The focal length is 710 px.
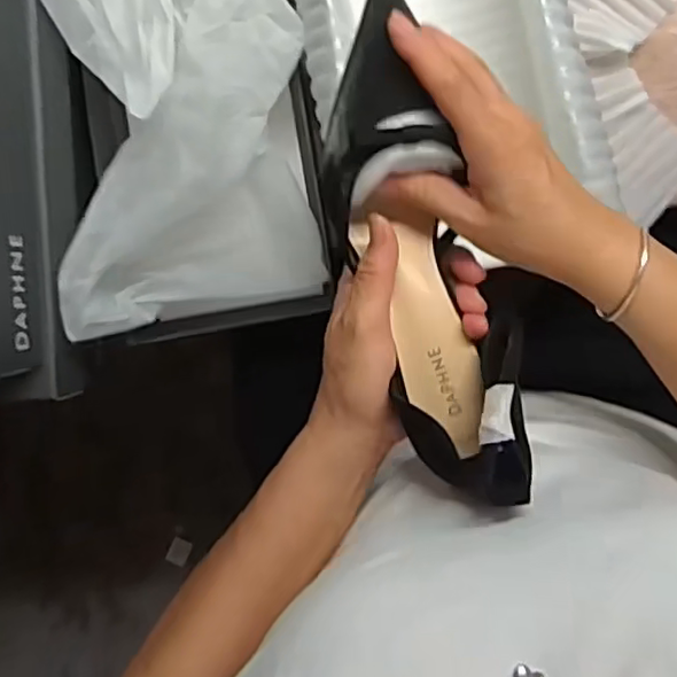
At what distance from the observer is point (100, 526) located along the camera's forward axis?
125.2 cm

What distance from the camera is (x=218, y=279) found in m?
0.53

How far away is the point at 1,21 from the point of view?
0.45 metres

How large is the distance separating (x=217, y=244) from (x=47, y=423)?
0.82m

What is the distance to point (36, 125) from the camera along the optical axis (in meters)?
0.49

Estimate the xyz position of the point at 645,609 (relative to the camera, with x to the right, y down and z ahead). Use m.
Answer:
(0.114, 0.099, 0.268)

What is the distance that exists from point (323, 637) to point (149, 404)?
0.92 meters

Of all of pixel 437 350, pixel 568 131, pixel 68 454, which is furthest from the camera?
pixel 68 454

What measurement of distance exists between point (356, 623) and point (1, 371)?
10.65 inches

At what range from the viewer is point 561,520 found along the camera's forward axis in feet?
1.10

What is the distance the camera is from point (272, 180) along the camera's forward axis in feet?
1.78

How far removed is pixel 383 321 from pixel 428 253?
49 millimetres

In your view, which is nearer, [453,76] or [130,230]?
[453,76]

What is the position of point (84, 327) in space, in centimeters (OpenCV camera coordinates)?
(-16.5, -1.0, 49.2)

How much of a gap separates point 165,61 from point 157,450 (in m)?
0.83

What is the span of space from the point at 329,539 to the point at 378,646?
0.377 ft

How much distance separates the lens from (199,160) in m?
0.48

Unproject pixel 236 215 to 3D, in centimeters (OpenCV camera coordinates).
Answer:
(-7.6, -9.5, 54.3)

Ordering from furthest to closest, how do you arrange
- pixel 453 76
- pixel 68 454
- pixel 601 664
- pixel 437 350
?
pixel 68 454 → pixel 437 350 → pixel 453 76 → pixel 601 664

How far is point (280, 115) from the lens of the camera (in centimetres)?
53.5

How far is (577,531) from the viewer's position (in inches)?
12.78

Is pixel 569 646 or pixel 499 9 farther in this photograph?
pixel 499 9
